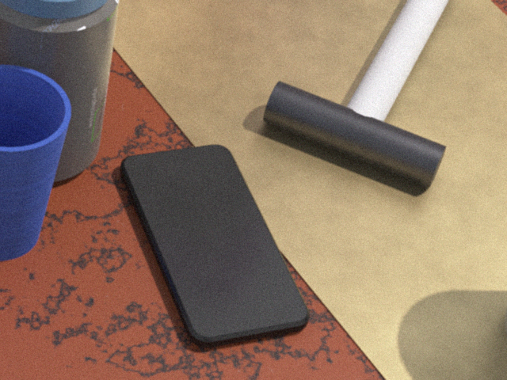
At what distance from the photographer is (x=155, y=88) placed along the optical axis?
0.976 meters

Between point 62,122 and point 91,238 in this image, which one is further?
point 91,238

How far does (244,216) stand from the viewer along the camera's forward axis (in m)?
0.897

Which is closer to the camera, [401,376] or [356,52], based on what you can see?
[401,376]

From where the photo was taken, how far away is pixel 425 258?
910mm

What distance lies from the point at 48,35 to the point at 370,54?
28.6cm

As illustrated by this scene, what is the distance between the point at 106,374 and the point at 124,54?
25.7 centimetres

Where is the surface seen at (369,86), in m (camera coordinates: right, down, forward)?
(0.072, -0.064, 0.972)

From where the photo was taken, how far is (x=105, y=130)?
943mm

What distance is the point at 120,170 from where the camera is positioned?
36.01 inches

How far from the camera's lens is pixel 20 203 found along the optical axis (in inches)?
32.27

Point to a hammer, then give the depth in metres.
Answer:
(370, 104), 0.959 metres

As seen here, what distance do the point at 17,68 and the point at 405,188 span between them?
0.257 meters

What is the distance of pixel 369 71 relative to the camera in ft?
3.243

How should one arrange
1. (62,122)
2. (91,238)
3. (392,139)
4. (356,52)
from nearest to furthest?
(62,122) < (91,238) < (392,139) < (356,52)

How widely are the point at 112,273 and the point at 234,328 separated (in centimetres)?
7.7

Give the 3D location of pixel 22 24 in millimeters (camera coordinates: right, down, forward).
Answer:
(-120, -86, 815)

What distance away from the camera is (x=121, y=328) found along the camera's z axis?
2.744 feet
